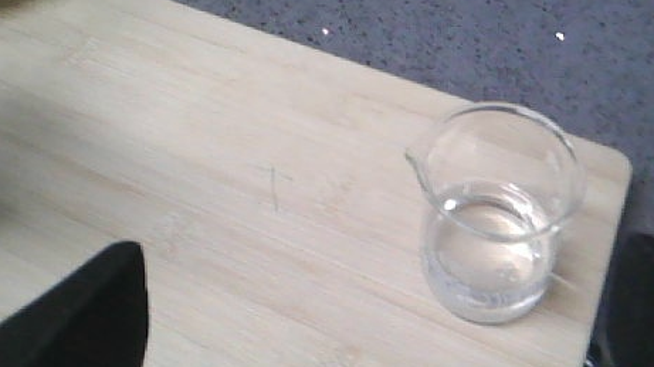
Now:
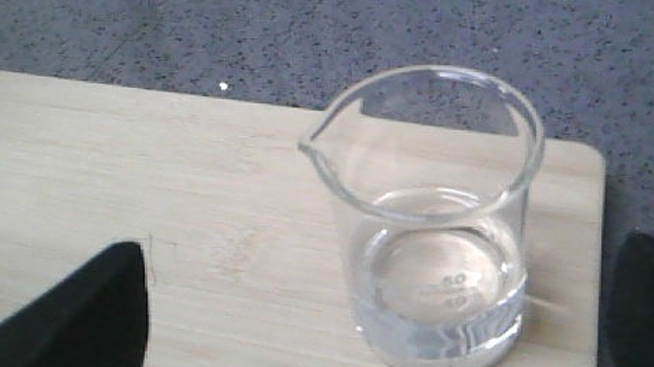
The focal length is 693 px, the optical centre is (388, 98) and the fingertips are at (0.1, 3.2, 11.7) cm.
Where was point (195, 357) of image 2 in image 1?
[304, 271]
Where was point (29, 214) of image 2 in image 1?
[177, 132]
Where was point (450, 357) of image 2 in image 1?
[487, 309]
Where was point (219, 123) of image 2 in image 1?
[325, 77]
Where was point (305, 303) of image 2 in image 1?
[386, 245]
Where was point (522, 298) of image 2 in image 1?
[546, 275]
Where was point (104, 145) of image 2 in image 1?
[234, 80]
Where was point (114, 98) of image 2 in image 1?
[241, 37]
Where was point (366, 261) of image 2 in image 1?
[436, 229]
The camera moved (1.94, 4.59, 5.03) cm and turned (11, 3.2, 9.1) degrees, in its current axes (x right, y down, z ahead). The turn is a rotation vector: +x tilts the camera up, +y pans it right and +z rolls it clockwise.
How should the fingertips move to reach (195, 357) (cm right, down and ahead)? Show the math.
Match in image 1: (304, 271)
Lens distortion: small
Without the rotation = (304, 271) rotated by (-11, -3.2, -9.1) degrees = (299, 439)
Disparity in x = 299 - 195 = 104 px
Pixels from centre = 299 - 388 = -89 px
Depth = (focal length * move right - pixels from centre * move ahead) / disparity = (693 * 1.94 - (-89) * 5.03) / 104 = (1344.42 - (-447.67)) / 104 = 1792.09 / 104 = 17.2 cm
Right of the camera = (x - centre x) * depth / focal length = (195 - 388) * 17.2 / 693 = -4.8 cm
Down from the camera = (y - centre y) * depth / focal length = (357 - 98) * 17.2 / 693 = 6.4 cm
Offset = (right, down, depth) - fingertips = (-4.8, 6.4, 17.2) - (0.1, 3.2, 11.7) = (-4.9, 3.2, 5.5) cm
Is that point where the fingertips would close? no
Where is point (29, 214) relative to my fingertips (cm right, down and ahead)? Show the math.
Match in image 1: (177, 132)
Lens distortion: small
Without the rotation = (177, 132) rotated by (-11, -3.2, -9.1) degrees = (145, 308)
Disparity in x = 145 - 29 = 116 px
Pixels from centre = 145 - 388 = -243 px
Depth = (focal length * move right - pixels from centre * move ahead) / disparity = (693 * 1.94 - (-243) * 5.03) / 116 = (1344.42 - (-1222.29)) / 116 = 2566.71 / 116 = 22.1 cm
Right of the camera = (x - centre x) * depth / focal length = (29 - 388) * 22.1 / 693 = -11.4 cm
Down from the camera = (y - centre y) * depth / focal length = (214 - 98) * 22.1 / 693 = 3.7 cm
Offset = (right, down, depth) - fingertips = (-11.4, 3.7, 22.1) - (0.1, 3.2, 11.7) = (-11.5, 0.5, 10.4) cm
Is that point where the fingertips would close? no
